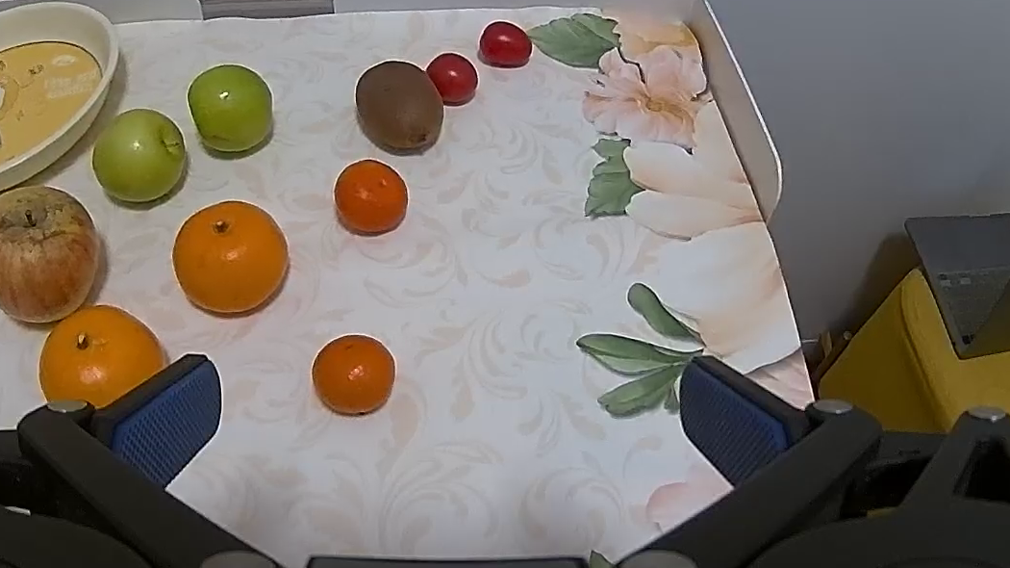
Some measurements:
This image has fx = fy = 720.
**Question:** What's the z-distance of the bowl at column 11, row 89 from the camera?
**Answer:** It's roughly 470mm from the lens.

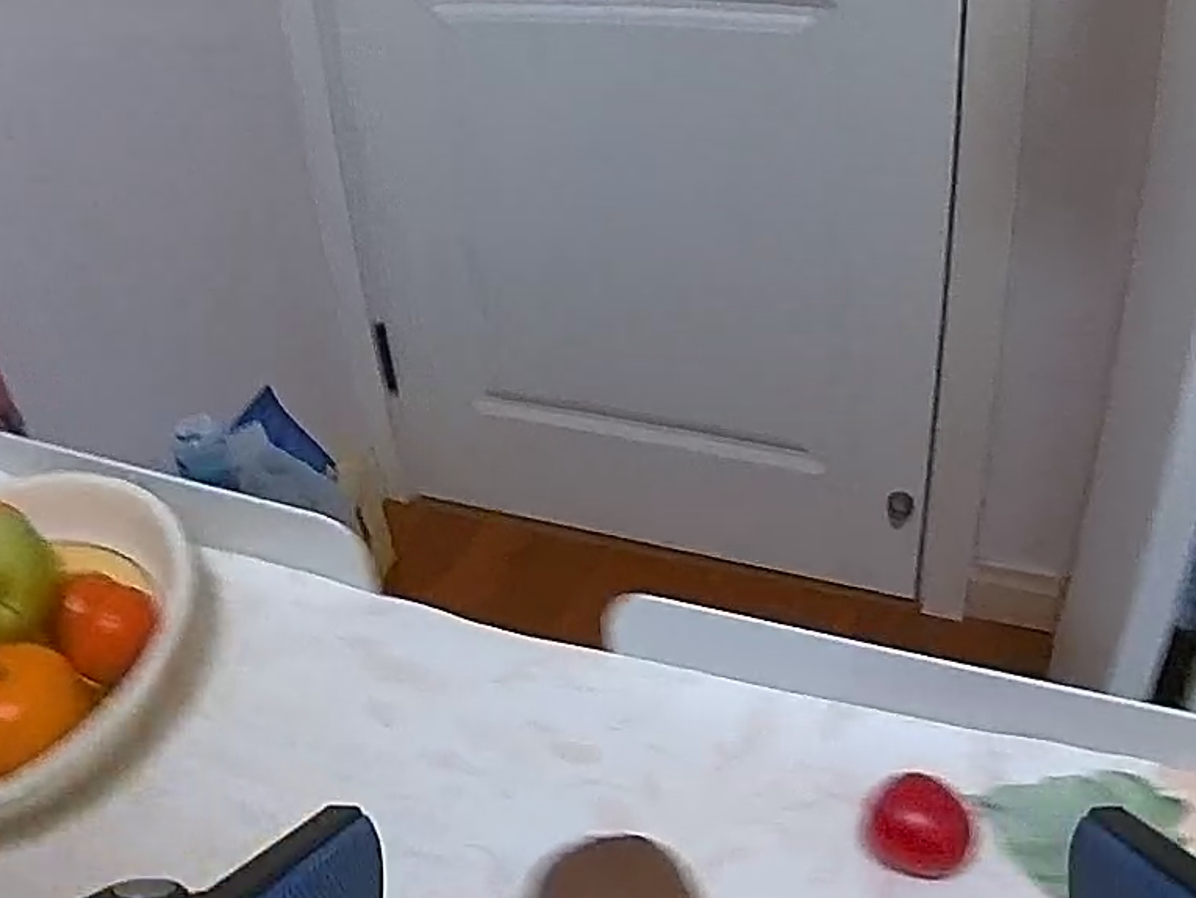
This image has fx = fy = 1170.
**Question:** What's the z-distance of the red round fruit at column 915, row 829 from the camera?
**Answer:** It's roughly 344mm from the lens.

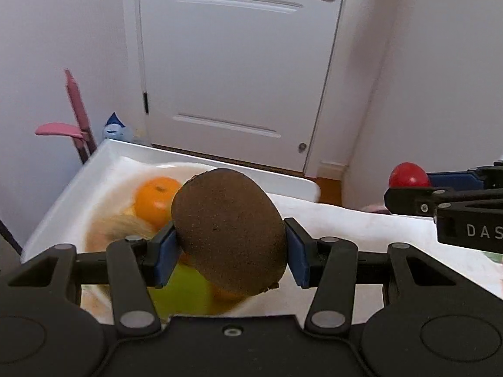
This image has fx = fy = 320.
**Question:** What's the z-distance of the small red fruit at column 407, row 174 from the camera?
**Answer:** It's roughly 198mm from the lens.

